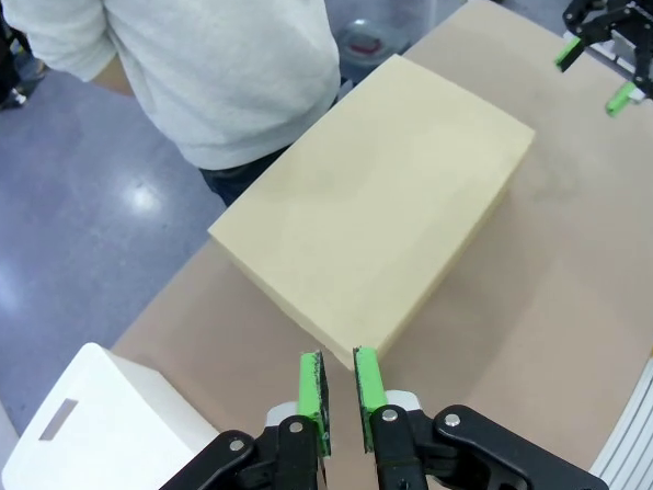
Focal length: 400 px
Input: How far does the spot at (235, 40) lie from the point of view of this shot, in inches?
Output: Estimated at 16.5 inches.
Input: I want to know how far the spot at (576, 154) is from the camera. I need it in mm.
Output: Around 538 millimeters.
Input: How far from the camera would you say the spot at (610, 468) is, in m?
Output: It's 0.457 meters away.
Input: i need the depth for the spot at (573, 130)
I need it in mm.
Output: I'd say 555 millimeters.
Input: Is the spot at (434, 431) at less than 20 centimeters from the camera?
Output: Yes.
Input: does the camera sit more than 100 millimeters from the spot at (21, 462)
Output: Yes.
